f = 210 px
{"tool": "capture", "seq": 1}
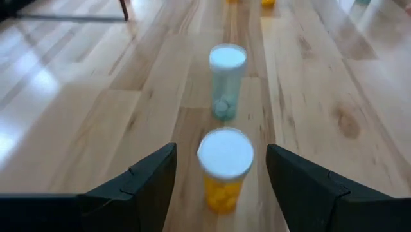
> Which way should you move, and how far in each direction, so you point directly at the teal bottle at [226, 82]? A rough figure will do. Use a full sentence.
Aligning the claw with the teal bottle at [226, 82] in the gripper's own frame takes 0 centimetres right and 3 centimetres up.
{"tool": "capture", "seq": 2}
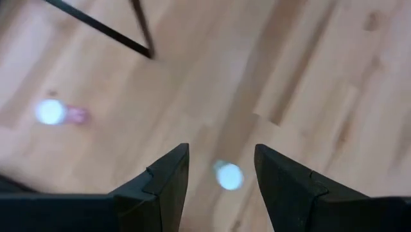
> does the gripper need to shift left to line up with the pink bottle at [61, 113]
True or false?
True.
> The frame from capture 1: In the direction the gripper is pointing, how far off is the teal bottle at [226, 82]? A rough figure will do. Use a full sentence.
Looking down the gripper's axis, the fingertips are behind the teal bottle at [226, 82] by 6 centimetres.
